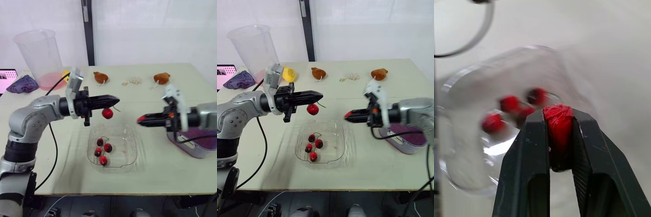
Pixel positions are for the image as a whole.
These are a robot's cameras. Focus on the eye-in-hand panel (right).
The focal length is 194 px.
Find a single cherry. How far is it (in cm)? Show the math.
Position in the image: (559, 129)
Opposite edges: (557, 104), (566, 169)
Span in the image = √((566 − 557)² + (169 − 104)²) = 66 px
Actual span ≈ 2.8 cm
Depth = focal length × actual span ÷ span in the image = 194 × 2.8 ÷ 66 = 8.2 cm
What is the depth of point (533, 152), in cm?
6.3
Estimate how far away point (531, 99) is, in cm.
28.8
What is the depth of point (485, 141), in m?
0.28
